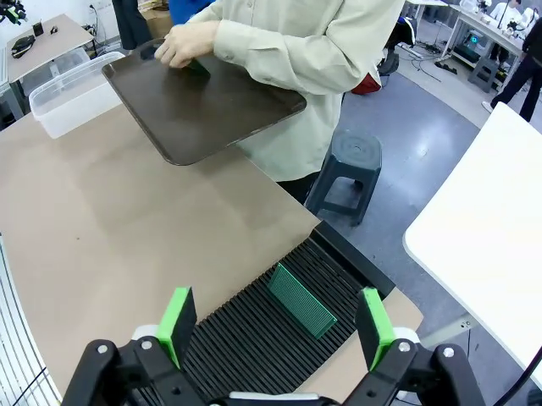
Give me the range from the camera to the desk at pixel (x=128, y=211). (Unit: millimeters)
The desk at pixel (x=128, y=211) sits about 581 mm away.
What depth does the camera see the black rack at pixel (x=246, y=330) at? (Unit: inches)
Close to 18.0 in.
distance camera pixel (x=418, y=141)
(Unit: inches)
Roughly 87.2 in from the viewpoint.
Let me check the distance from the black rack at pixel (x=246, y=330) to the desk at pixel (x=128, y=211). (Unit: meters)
Close to 0.342 m.
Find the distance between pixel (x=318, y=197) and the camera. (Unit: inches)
It's roughly 63.5 in from the lens.
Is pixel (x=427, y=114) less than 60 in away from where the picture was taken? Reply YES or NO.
NO
